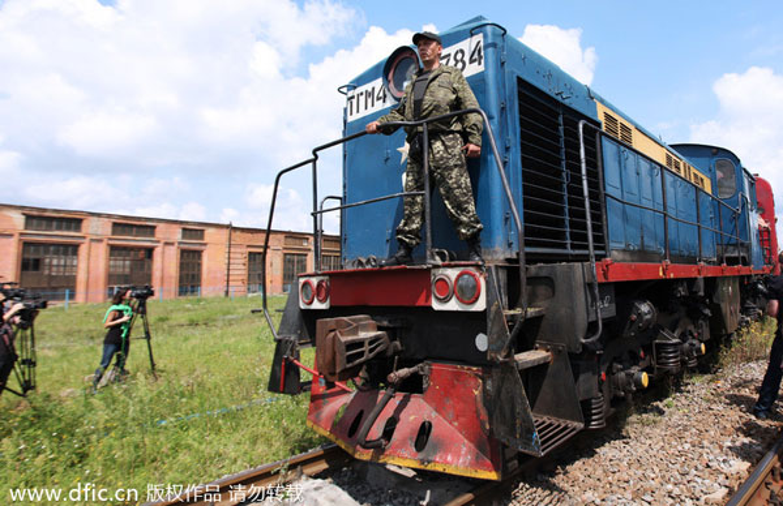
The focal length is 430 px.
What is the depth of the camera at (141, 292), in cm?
685.5
